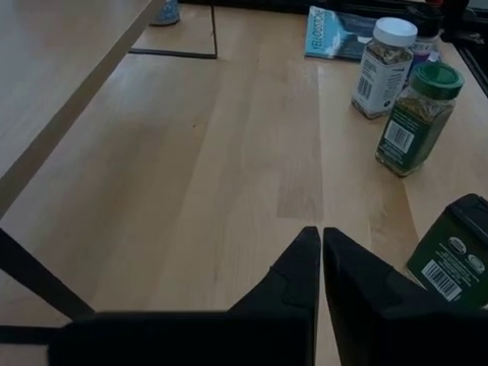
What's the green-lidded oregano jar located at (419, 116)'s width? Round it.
Approx. 5 cm
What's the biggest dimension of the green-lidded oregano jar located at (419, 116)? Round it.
Approx. 11 cm
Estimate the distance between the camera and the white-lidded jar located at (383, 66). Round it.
Approx. 36 cm
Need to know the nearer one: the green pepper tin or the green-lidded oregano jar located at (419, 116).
The green pepper tin
